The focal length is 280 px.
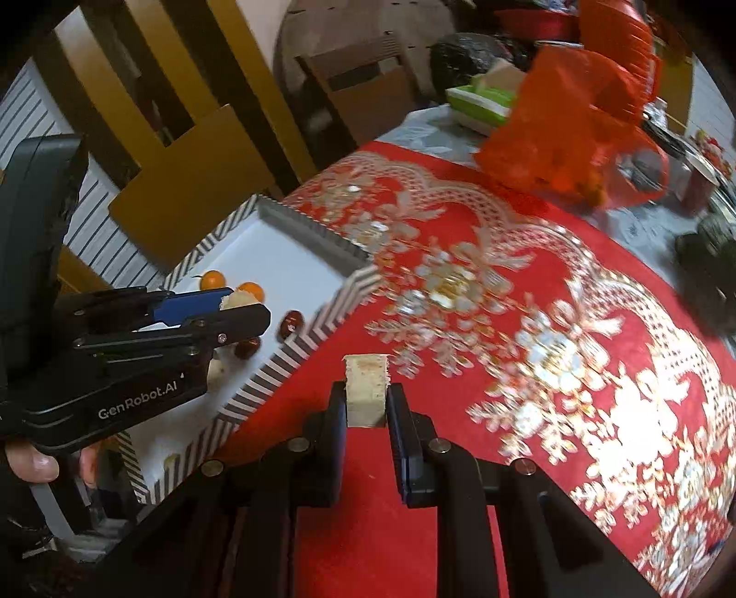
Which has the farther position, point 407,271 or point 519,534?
point 407,271

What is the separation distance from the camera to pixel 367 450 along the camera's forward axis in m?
0.185

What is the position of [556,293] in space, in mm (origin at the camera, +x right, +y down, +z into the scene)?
(166, -20, 201)

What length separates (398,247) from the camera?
268 millimetres

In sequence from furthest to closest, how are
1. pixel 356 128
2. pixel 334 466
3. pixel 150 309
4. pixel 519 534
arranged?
pixel 356 128 → pixel 150 309 → pixel 334 466 → pixel 519 534

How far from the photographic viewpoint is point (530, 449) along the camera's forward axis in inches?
6.04

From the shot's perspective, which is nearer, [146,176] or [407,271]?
[407,271]

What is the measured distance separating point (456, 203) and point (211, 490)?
1.027 feet

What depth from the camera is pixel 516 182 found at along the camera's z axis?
0.260m

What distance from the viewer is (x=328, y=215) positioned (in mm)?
320

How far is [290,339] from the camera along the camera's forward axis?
0.661ft

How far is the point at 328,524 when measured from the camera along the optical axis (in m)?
0.162

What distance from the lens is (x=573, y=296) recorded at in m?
0.194

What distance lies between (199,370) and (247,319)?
0.054 m

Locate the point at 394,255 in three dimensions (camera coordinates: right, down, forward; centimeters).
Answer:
(3.0, -5.9, 26.4)

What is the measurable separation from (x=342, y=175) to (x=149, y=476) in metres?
0.446

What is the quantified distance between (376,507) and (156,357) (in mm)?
164

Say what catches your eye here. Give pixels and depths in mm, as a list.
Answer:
- pale cut chunk (365, 391): 103 mm
- red cloth (483, 331): 205 mm
- tray (294, 271): 285 mm
